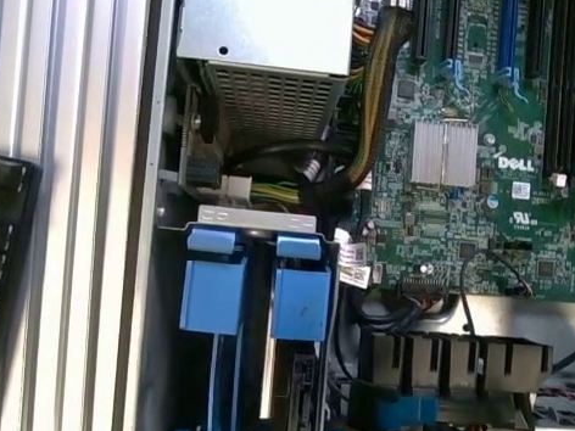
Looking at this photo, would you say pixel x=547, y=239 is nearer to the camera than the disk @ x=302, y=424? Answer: no
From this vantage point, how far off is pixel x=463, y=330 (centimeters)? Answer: 32.6 centimeters
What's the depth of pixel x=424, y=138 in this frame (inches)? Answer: 12.2 inches
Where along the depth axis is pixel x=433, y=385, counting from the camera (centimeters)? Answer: 23.7 centimeters
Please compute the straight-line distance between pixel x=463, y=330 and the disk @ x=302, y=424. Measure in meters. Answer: 0.188 meters
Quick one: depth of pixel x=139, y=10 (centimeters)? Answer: 34.5 centimeters
